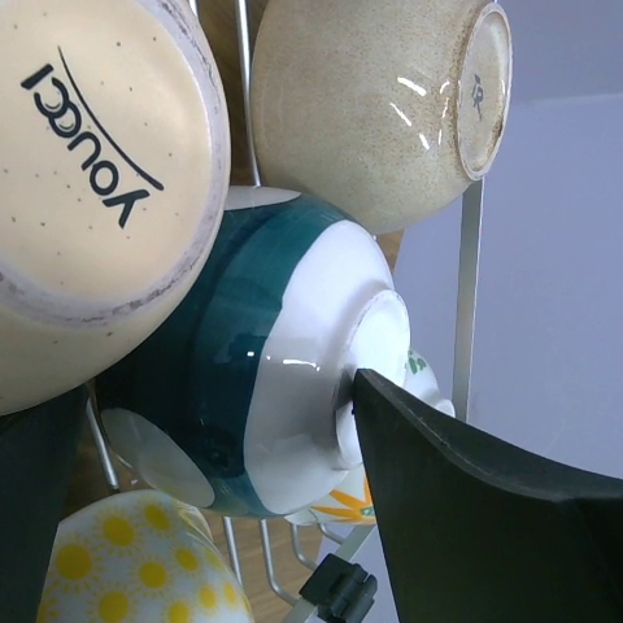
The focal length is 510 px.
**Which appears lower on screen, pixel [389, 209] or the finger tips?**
The finger tips

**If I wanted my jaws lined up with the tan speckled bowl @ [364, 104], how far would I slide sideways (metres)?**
Right 0.049 m

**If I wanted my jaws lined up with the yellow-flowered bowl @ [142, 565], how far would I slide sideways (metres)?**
Left 0.022 m

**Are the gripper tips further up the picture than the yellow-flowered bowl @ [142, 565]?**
Yes

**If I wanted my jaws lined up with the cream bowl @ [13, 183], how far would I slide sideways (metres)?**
Left 0.020 m

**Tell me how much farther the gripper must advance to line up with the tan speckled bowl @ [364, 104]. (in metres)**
0.081 m

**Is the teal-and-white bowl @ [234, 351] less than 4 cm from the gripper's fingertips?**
Yes

